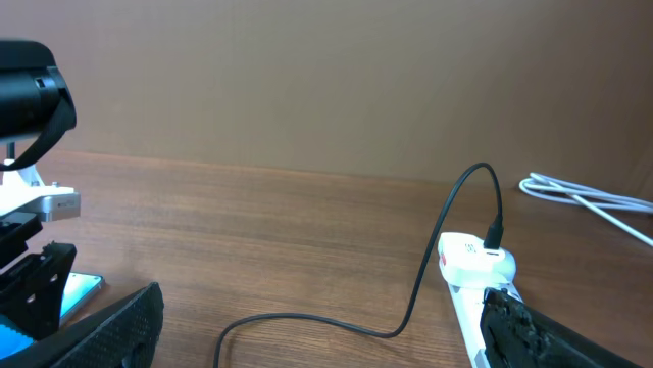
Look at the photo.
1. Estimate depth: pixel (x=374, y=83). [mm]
570 millimetres
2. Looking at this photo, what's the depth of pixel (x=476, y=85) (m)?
0.557 metres
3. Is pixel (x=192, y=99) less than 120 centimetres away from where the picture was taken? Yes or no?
Yes
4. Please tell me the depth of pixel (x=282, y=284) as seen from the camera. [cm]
36.4 centimetres
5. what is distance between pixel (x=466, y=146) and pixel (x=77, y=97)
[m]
0.744 metres
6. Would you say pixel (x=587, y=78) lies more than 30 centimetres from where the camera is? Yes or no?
Yes
